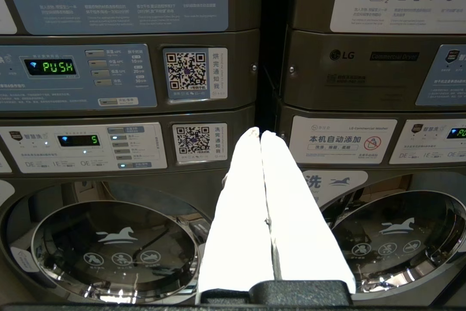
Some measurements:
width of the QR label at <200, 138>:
10.1cm.
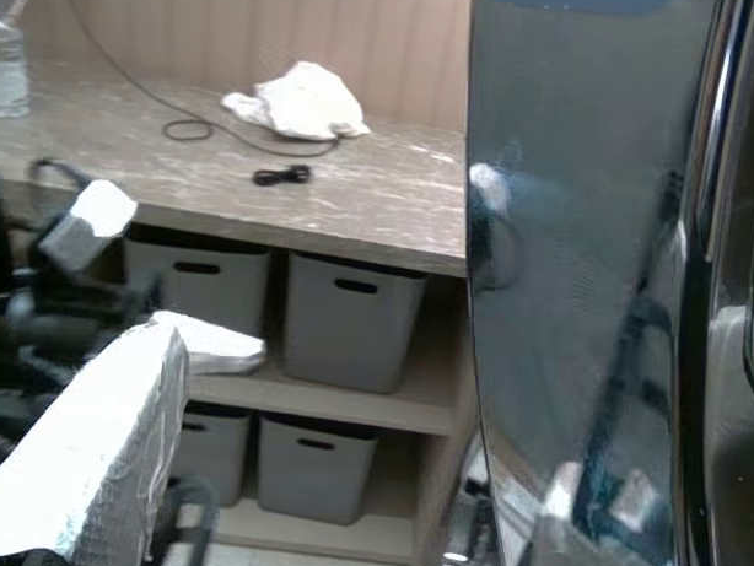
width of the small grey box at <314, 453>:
23.5cm.
